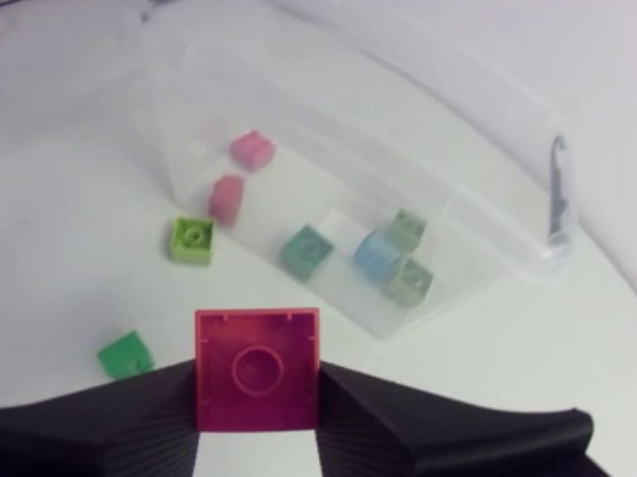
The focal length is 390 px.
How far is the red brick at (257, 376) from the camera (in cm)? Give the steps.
True size ≈ 3.2 cm
Opposite edges: (257, 309), (257, 430)
Apparent size = 430 − 309 = 121 px
Depth = focal length × true size ÷ apparent size = 390 × 3.2 ÷ 121 = 10.3 cm
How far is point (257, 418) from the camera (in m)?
0.095
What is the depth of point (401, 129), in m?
0.312
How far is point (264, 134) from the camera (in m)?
0.205
